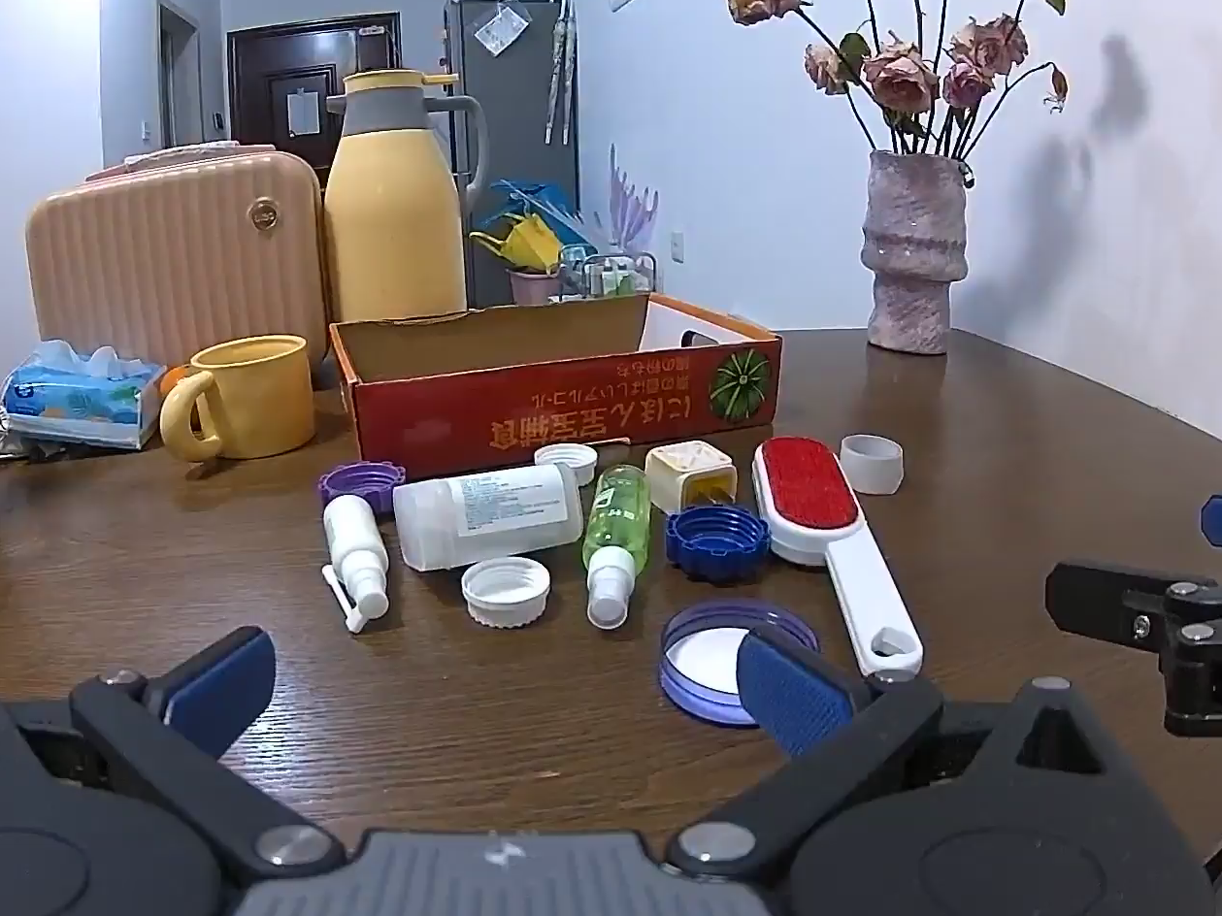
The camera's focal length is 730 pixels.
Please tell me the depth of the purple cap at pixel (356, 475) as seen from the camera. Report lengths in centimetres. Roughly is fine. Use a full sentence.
Looking through the camera, the purple cap at pixel (356, 475) is about 46 centimetres away.
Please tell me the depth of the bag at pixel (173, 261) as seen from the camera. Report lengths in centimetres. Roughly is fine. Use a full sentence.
Looking through the camera, the bag at pixel (173, 261) is about 63 centimetres away.
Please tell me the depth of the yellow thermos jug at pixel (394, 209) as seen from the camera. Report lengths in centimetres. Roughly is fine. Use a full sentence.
Looking through the camera, the yellow thermos jug at pixel (394, 209) is about 66 centimetres away.
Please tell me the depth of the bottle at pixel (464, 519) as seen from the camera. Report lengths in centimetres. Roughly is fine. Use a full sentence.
Looking through the camera, the bottle at pixel (464, 519) is about 34 centimetres away.
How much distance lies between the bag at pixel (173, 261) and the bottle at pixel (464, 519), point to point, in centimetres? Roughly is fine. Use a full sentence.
A string stretched from the bag at pixel (173, 261) to the bottle at pixel (464, 519) would measure 47 centimetres.
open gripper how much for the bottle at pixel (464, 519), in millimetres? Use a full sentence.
The estimated width of the bottle at pixel (464, 519) is 41 millimetres.
